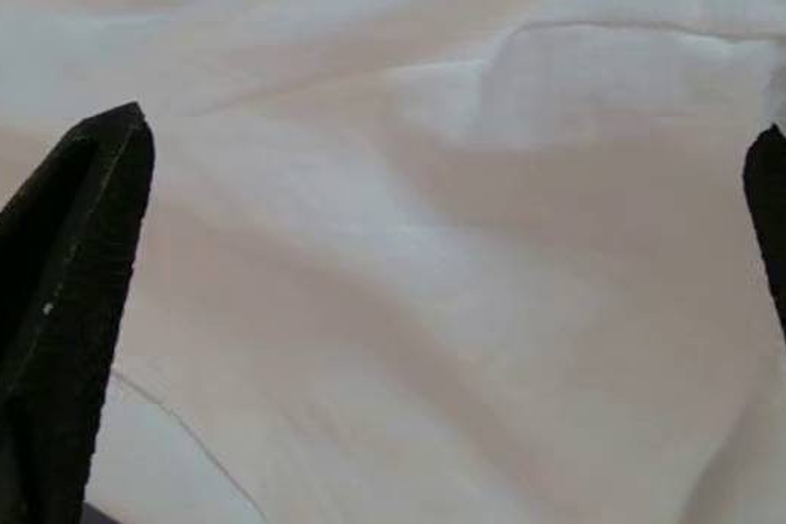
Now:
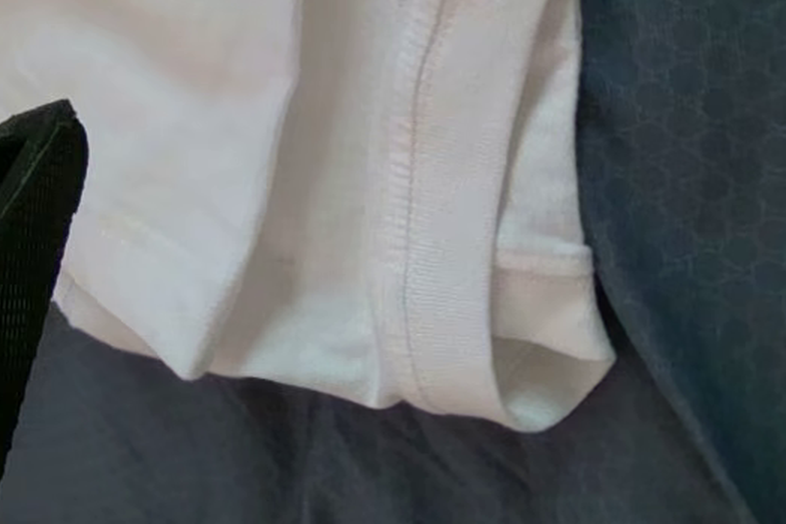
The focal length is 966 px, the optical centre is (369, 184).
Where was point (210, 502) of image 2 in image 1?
out of view
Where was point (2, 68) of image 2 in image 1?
[298, 390]
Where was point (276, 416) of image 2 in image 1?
out of view
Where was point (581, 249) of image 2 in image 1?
out of view
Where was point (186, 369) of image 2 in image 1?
out of view
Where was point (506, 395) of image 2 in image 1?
out of view
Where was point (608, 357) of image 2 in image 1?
out of view
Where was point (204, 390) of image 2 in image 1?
out of view
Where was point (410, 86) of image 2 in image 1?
out of view
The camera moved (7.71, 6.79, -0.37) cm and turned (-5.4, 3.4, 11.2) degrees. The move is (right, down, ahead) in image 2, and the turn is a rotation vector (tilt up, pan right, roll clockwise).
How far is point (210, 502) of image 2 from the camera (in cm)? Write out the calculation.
Match in image 1: out of view, so can't triangulate
Depth: about 30.6 cm
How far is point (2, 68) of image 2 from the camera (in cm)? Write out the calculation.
Match in image 1: (298, 390)
Lens distortion: small
Without the rotation = (298, 390) rotated by (5.4, -3.4, -11.2) degrees = (274, 313)
Shift in x = 274 - 2 = 272 px
Pixels from centre = 274 - 369 = -95 px
Depth = (focal length * move right - pixels from centre * move ahead) / shift = (966 * 7.71 - (-95) * (-0.37)) / 272 = (7447.86 - 35.15) / 272 = 7412.71 / 272 = 27.3 cm
